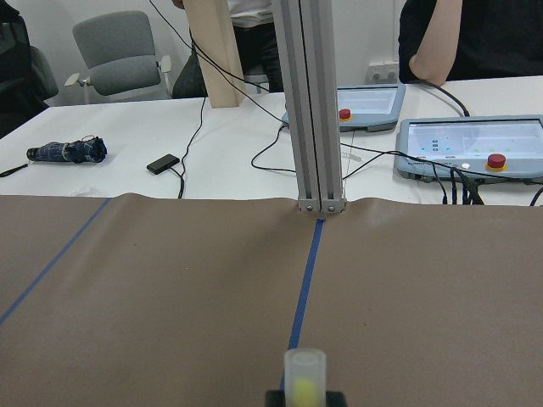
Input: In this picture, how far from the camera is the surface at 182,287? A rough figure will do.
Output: Approximately 20 inches
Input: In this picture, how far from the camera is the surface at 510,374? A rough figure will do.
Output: Approximately 14 inches
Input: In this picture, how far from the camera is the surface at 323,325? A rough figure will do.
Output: Approximately 17 inches
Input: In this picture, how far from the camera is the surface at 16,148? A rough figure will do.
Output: Approximately 49 inches
